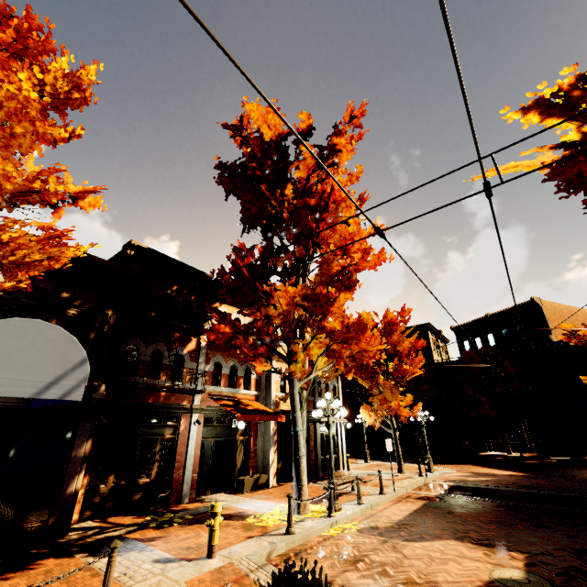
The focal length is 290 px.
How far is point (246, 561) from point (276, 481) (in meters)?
9.35

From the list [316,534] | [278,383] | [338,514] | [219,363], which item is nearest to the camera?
[316,534]

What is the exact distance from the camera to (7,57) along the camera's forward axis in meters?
4.70

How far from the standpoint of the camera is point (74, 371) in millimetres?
5320

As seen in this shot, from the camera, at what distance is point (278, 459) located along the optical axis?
15039 millimetres

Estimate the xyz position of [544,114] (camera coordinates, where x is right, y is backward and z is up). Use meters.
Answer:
(5.70, -6.67, 4.08)

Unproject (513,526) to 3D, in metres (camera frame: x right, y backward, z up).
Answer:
(6.35, -8.48, -6.72)

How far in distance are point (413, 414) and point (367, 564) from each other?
12757mm

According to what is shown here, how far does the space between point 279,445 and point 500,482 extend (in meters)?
11.3

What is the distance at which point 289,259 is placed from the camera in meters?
11.2

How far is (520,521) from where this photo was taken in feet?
29.1

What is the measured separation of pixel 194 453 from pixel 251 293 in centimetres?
696

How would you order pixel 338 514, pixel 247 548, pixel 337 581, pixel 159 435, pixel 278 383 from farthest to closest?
1. pixel 278 383
2. pixel 159 435
3. pixel 338 514
4. pixel 247 548
5. pixel 337 581

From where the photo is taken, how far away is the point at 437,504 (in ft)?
35.4

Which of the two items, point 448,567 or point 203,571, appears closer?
point 203,571

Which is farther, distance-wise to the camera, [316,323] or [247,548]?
[316,323]

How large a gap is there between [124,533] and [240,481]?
553cm

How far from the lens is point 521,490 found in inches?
518

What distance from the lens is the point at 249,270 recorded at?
11211mm

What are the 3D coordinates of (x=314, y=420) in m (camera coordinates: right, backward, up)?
(1.01, -14.41, -6.24)

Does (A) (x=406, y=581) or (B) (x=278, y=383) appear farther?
(B) (x=278, y=383)

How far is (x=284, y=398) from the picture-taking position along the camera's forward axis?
1033 centimetres

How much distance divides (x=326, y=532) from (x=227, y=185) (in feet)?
41.6
